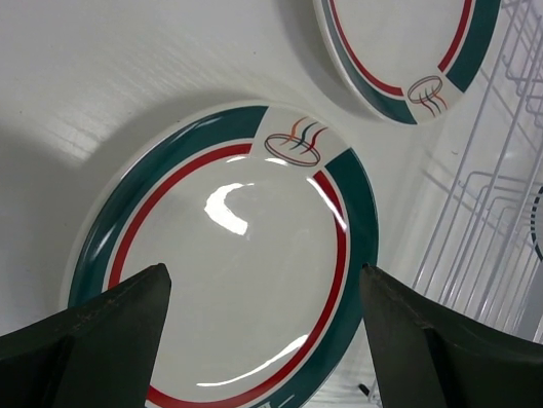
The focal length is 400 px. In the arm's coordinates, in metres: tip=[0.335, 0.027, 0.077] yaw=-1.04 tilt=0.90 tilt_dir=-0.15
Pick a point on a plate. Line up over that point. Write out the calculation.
Plate: pixel (247, 197)
Going straight down, the gripper lands at: (177, 237)
Offset right in the picture ≈ 0.043 m
Offset up in the picture ≈ 0.016 m
Picture right, in the arm's axes = (cos(yaw), sin(yaw)) = (cos(-1.04), sin(-1.04)) = (0.506, -0.862)
Picture up, in the arm's axes = (-sin(yaw), cos(yaw)) = (0.862, 0.506)
Move = offset right * picture right + offset up * picture up = 0.043 * (0.506, -0.862) + 0.016 * (0.862, 0.506) = (0.036, -0.029) m
Goal = tip + move = (0.335, 0.027) + (0.036, -0.029) = (0.371, -0.002) m
Distance to move = sqrt(0.036^2 + (-0.029)^2) = 0.046 m
Lined up before moving (within 0.02 m)? 0.046 >= 0.02, so no
